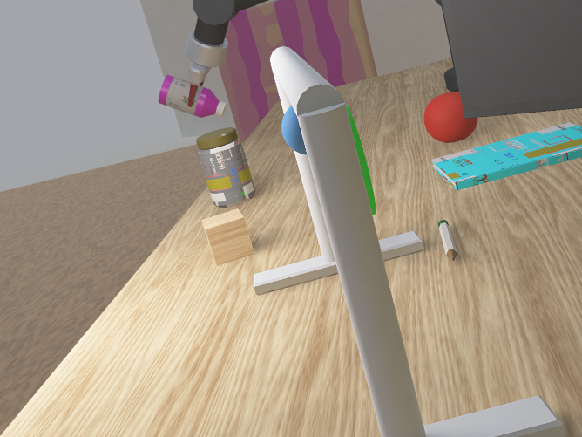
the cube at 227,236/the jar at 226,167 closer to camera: cube
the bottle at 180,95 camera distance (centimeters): 144.4
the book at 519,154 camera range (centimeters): 87.4
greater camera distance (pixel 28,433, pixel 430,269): pixel 430,269
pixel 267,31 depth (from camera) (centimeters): 253.8
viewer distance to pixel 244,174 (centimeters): 102.4
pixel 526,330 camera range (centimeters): 51.4
